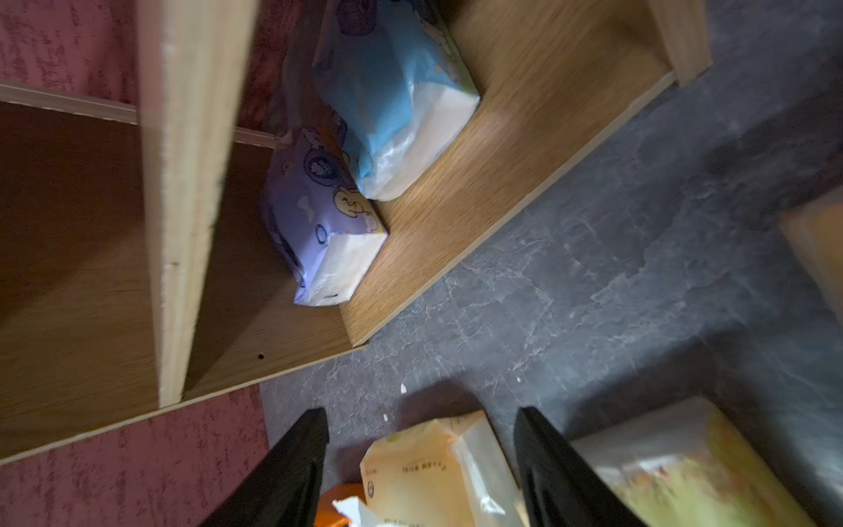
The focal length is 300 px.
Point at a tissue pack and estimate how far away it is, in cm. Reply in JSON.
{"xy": [326, 229], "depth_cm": 22.5}
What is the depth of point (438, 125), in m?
0.175
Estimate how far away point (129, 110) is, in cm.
33.2
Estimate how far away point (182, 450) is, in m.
0.589
